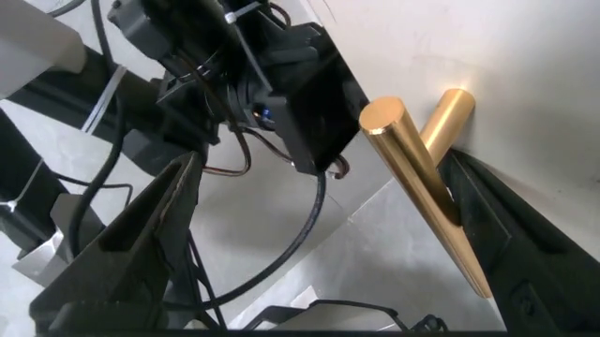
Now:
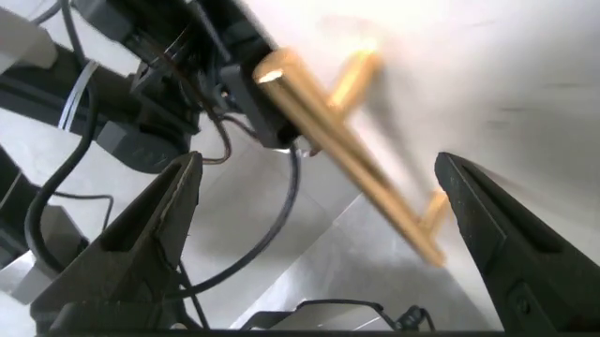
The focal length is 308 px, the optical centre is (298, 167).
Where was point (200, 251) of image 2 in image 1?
[214, 240]
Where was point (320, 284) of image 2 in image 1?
[331, 280]
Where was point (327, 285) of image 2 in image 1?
[339, 281]
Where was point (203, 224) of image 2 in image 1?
[218, 214]
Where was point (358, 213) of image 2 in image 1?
[374, 211]
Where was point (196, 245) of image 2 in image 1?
[210, 235]
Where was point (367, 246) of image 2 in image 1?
[383, 246]
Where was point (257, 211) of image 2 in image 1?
[272, 203]
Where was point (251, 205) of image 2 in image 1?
[267, 197]
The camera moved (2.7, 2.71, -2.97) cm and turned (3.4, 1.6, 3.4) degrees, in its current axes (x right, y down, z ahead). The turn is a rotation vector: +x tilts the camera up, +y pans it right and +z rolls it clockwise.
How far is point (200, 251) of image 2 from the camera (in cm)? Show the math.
Same point in image 1: (214, 240)
Lens distortion: small
Corrected for the turn = (214, 240) rotated by (-3.4, -1.6, -3.4) degrees = (208, 266)
Parallax in y = 266 - 251 = 15 px
Pixels from centre = 266 - 167 = 99 px
Depth = (focal length * move down - pixels from centre * move ahead) / parallax = (308 * 2.71 - 99 * (-2.97)) / 15 = (834.68 - (-294.03)) / 15 = 1128.71 / 15 = 75.2 cm
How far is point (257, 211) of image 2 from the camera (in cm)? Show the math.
Same point in image 1: (272, 203)
Lens distortion: small
Corrected for the turn = (272, 203) rotated by (-3.4, -1.6, -3.4) degrees = (266, 224)
Parallax in y = 224 - 211 = 13 px
Pixels from centre = 224 - 167 = 57 px
Depth = (focal length * move down - pixels from centre * move ahead) / parallax = (308 * 2.71 - 57 * (-2.97)) / 13 = (834.68 - (-169.29)) / 13 = 1003.97 / 13 = 77.2 cm
